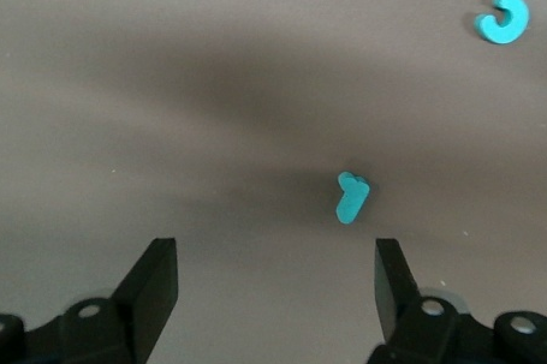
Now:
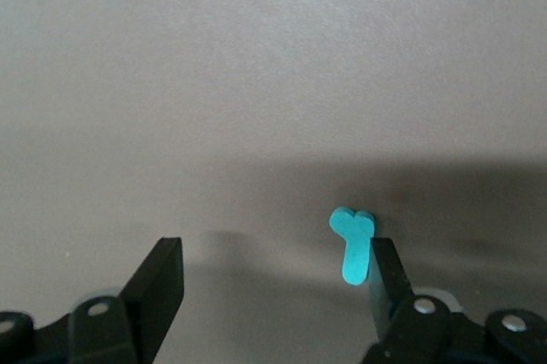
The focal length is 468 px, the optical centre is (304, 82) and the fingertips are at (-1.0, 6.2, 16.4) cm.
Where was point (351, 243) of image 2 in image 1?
[348, 196]
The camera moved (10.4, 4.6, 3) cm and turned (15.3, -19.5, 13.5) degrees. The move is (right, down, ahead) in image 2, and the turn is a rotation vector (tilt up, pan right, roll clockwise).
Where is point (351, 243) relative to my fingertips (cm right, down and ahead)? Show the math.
Same point in image 1: (348, 196)
Lens distortion: small
With the camera's turn undone = (348, 196) rotated by (-15.3, 19.5, -13.5) degrees = (586, 325)
Shift in x = 586 - 351 = 235 px
Pixels from centre = 586 - 304 = 282 px
Depth = (focal length · move right - pixels from centre · move ahead) / shift = (468 · 10.4 - 282 · 3) / 235 = (4867.2 - 846) / 235 = 4021.2 / 235 = 17.1 cm
Right of the camera = (x - centre x) · depth / focal length = (351 - 304) · 17.1 / 468 = 1.7 cm
Down from the camera = (y - centre y) · depth / focal length = (243 - 82) · 17.1 / 468 = 5.9 cm
Offset = (right, down, depth) - fingertips = (1.7, 5.9, 17.1) - (-1.0, 6.2, 16.4) = (2.7, -0.3, 0.7) cm
Would the fingertips close on that exact spot? maybe
